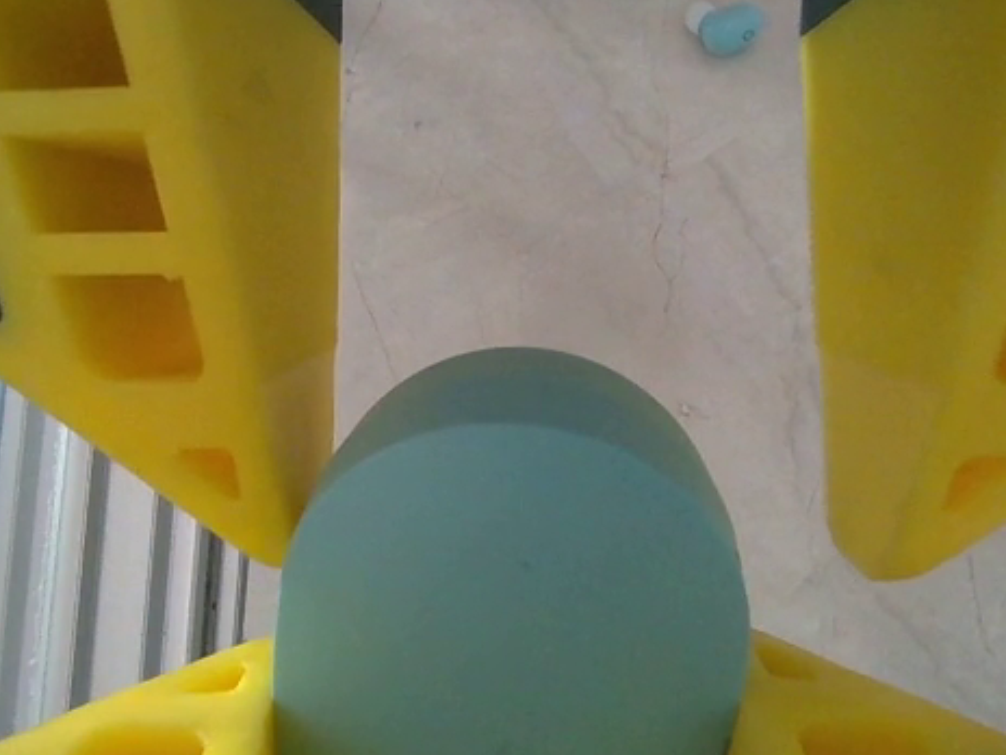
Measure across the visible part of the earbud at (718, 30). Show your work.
Real span ≈ 2.5 cm
Edge pixels: (693, 32), (762, 28)
Span in the image = sqrt((762 - 693)^2 + (32 - 28)^2) = 69 px
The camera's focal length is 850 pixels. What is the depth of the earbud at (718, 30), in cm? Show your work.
Depth = focal length * real span / span in the image = 850 * 2.5 / 69 = 30.8 cm
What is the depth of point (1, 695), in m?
0.33
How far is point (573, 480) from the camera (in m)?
0.06
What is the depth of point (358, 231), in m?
0.34
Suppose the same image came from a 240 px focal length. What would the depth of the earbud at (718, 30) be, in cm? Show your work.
Depth = focal length * real span / span in the image = 240 * 2.5 / 69 = 8.7 cm
